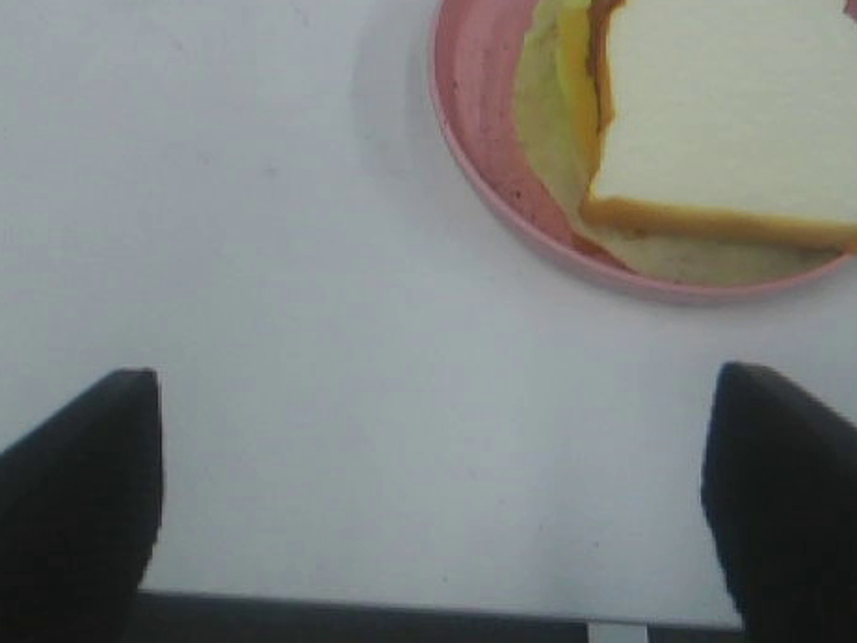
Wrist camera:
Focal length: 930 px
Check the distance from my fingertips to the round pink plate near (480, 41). 32.4 cm.
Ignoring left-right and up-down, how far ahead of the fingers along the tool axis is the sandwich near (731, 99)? 24.3 cm.
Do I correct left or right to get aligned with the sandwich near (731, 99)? Right.
